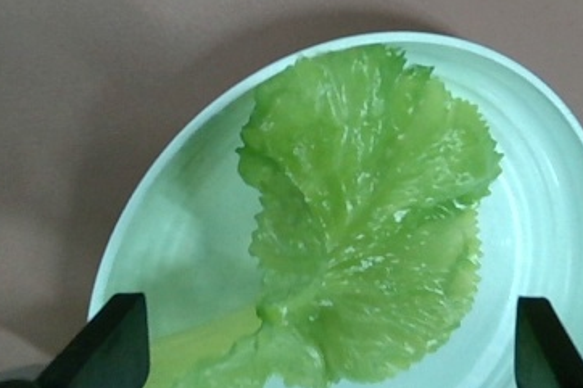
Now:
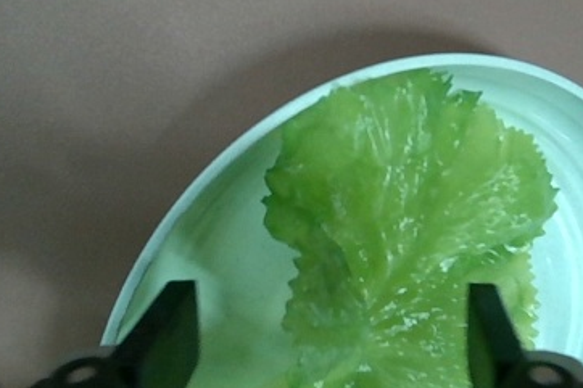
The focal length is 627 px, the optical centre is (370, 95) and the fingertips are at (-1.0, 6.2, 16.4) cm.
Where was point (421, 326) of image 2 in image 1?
[376, 267]
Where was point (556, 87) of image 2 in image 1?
[499, 65]
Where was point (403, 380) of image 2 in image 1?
[359, 314]
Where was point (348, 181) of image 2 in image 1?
[311, 138]
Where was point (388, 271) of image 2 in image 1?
[348, 219]
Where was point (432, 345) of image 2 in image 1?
[385, 284]
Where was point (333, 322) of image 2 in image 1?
[293, 252]
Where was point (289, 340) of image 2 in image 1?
[254, 264]
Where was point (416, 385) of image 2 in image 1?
[370, 318]
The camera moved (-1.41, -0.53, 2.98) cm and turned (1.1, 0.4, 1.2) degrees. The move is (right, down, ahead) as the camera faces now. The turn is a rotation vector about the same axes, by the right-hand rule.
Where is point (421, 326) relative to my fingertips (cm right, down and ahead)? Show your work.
Match in image 1: (376, 267)
Lens distortion: small
Without the rotation = (376, 267) rotated by (-1.1, -0.4, -1.2) degrees = (375, 280)
Disparity in x = 375 − 421 = -46 px
Pixels from centre = 375 − 370 = 5 px
Depth = (focal length × move right − pixels from centre × move ahead) / disparity = (627 × (-1.41) − 5 × 2.98) / (-46) = (-884.07 − 14.9) / (-46) = -898.97 / (-46) = 19.5 cm
Right of the camera = (x − centre x) × depth / focal length = (421 − 370) × 19.5 / 627 = 1.6 cm
Down from the camera = (y − centre y) × depth / focal length = (326 − 95) × 19.5 / 627 = 7.2 cm
From the fingertips = (right, down, depth) − fingertips = (1.6, 7.2, 19.5) − (-1.0, 6.2, 16.4) = (2.6, 1.0, 3.1) cm
Between the fingers? no
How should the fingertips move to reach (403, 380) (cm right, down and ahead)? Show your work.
Match in image 1: (359, 314)
Lens distortion: small
Without the rotation = (359, 314) rotated by (-1.1, -0.4, -1.2) degrees = (359, 328)
Disparity in y = 328 − 380 = -52 px
Pixels from centre = 328 − 95 = 233 px
Depth = (focal length × move down − pixels from centre × move ahead) / disparity = (627 × (-0.53) − 233 × 2.98) / (-52) = (-332.31 − 694.34) / (-52) = -1026.65 / (-52) = 19.7 cm
Right of the camera = (x − centre x) × depth / focal length = (403 − 370) × 19.7 / 627 = 1.0 cm
Down from the camera = (y − centre y) × depth / focal length = (380 − 95) × 19.7 / 627 = 9.0 cm
From the fingertips = (right, down, depth) − fingertips = (1.0, 9.0, 19.7) − (-1.0, 6.2, 16.4) = (2.0, 2.8, 3.3) cm
Between the fingers? no
